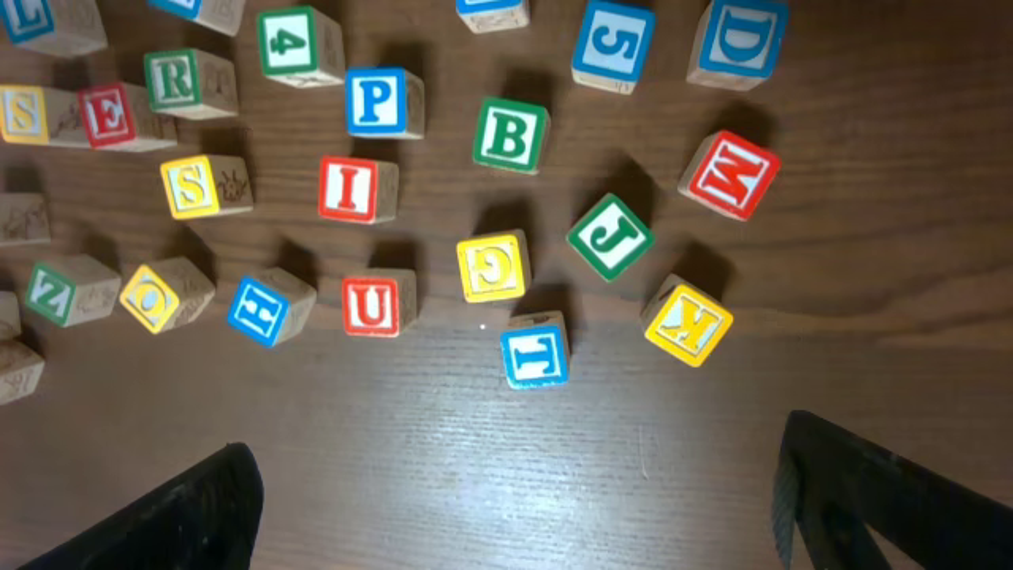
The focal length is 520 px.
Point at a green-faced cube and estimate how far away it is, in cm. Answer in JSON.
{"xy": [512, 135], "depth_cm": 23.7}
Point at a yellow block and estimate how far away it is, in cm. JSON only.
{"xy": [687, 330], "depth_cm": 23.9}
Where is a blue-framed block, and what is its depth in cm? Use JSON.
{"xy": [592, 37], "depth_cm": 22.3}
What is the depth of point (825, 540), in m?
0.082
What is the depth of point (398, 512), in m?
0.320
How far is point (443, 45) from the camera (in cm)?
26.3
